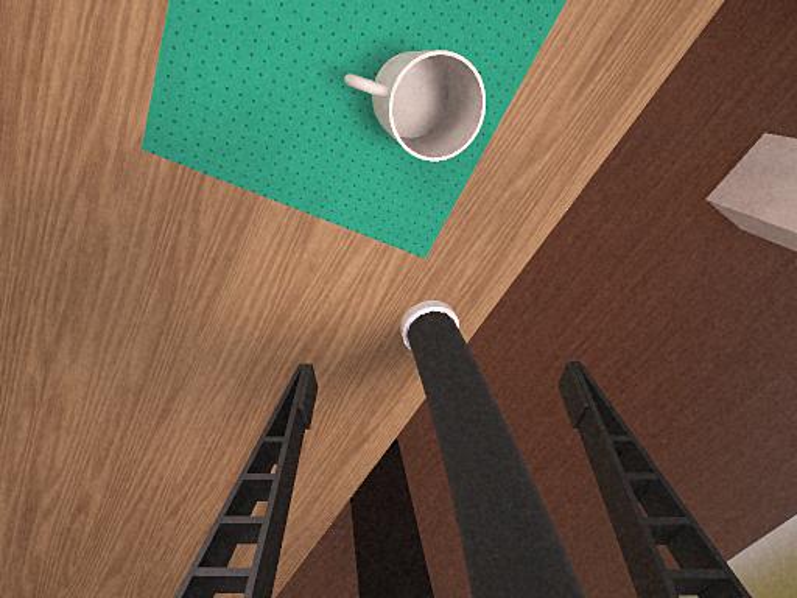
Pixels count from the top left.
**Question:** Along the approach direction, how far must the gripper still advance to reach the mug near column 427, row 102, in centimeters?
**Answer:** 40.0 centimeters along the approach axis.

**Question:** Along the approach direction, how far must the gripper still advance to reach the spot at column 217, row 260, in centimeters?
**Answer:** 32.3 centimeters along the approach axis.

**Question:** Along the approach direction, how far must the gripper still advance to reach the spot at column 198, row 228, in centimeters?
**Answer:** 32.8 centimeters along the approach axis.

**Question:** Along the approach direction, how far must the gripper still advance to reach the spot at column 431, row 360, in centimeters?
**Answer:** 24.0 centimeters along the approach axis.

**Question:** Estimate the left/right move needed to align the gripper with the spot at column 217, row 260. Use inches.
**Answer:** Probably 9.8 inches to the left.

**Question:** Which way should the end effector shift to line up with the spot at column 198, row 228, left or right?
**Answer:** Left!

